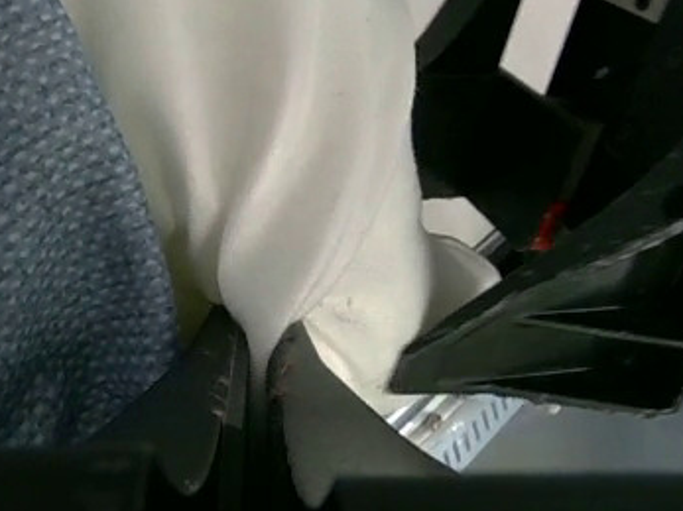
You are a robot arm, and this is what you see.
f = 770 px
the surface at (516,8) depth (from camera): 10.5 in.
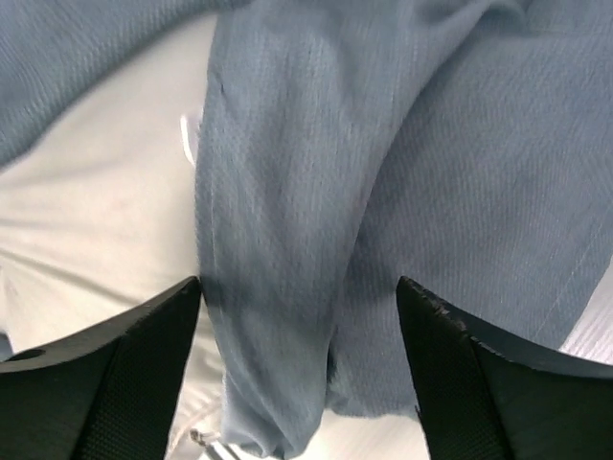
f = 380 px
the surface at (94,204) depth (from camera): 5.8 in.
